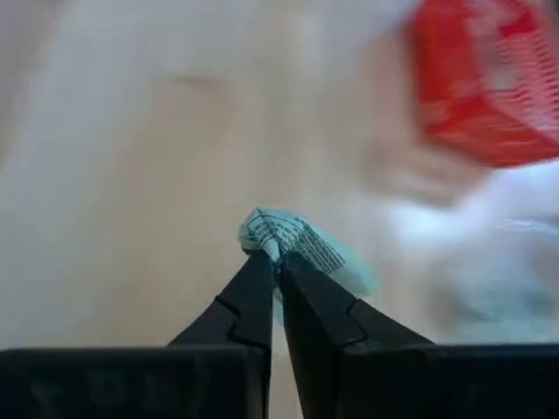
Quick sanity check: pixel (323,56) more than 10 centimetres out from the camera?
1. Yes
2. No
1. Yes
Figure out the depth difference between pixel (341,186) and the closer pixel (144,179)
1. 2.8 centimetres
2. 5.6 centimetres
2. 5.6 centimetres
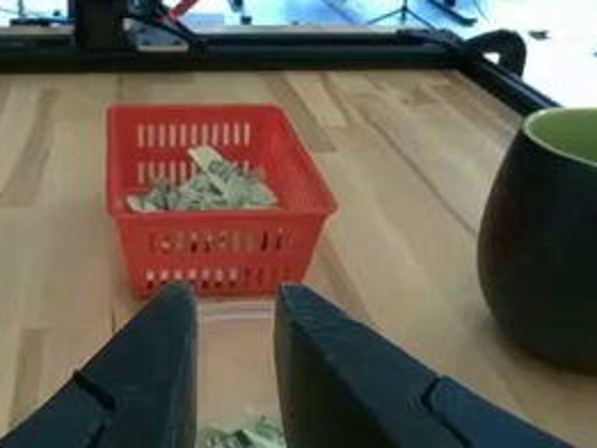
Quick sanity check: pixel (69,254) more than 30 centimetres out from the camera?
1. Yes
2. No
1. Yes
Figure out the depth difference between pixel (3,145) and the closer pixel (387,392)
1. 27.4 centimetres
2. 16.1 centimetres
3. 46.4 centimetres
3. 46.4 centimetres
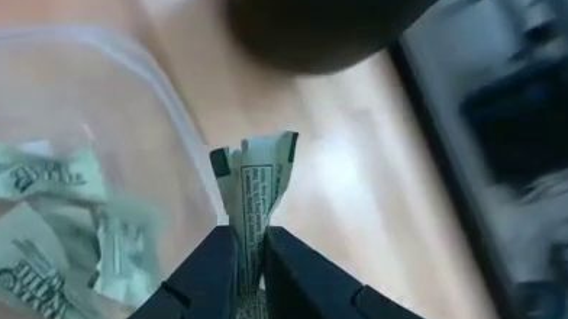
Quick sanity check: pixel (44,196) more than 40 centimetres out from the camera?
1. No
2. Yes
1. No
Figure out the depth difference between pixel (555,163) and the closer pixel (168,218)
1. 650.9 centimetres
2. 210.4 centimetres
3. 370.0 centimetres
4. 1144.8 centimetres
2. 210.4 centimetres
